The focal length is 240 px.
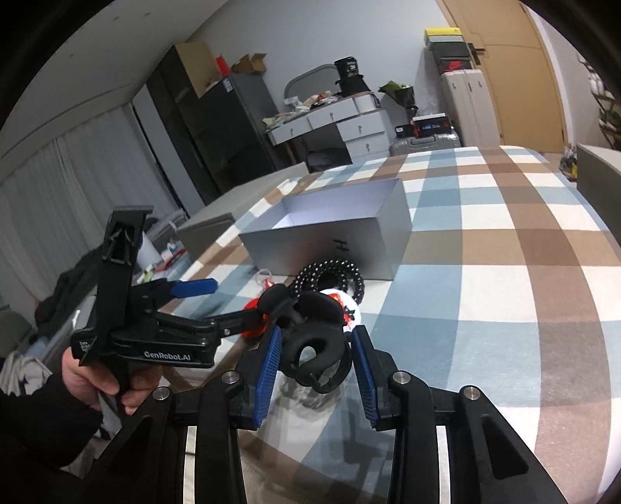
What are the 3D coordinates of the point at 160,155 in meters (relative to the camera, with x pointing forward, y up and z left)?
(2.442, 1.534, 2.117)

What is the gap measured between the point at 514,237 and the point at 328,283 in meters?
0.202

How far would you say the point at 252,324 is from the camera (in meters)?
0.189

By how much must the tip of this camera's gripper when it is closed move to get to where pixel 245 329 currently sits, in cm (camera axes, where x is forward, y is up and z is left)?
(5.4, -1.2, 5.9)

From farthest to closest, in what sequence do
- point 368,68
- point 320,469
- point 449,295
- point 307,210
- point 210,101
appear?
1. point 210,101
2. point 368,68
3. point 307,210
4. point 449,295
5. point 320,469

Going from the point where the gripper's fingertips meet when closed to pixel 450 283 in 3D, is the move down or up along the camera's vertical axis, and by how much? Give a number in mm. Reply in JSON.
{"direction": "up", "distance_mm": 24}

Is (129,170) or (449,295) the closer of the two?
(449,295)

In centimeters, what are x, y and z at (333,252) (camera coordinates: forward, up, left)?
(22.6, 1.6, -1.5)

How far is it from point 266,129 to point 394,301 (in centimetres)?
217.2

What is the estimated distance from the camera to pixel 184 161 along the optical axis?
2.425 metres

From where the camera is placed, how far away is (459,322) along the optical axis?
146 mm

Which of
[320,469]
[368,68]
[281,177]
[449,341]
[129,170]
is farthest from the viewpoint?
[129,170]

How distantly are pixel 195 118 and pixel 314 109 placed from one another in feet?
4.682

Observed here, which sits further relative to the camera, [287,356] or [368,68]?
[368,68]

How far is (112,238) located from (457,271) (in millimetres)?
263

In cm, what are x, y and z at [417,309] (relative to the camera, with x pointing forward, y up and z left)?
(17.3, -3.1, -7.8)

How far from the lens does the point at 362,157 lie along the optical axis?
1685mm

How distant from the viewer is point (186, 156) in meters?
2.362

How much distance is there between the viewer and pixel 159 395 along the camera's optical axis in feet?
0.202

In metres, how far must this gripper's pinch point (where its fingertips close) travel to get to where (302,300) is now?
0.023

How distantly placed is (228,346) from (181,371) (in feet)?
0.213

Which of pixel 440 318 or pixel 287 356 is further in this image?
pixel 440 318

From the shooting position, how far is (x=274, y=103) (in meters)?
1.997

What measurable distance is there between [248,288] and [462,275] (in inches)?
9.70

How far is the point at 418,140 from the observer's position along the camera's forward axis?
3.974 feet

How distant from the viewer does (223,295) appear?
12.24 inches

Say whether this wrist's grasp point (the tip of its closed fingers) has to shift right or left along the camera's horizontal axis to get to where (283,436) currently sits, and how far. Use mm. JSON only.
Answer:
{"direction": "left", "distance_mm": 23}
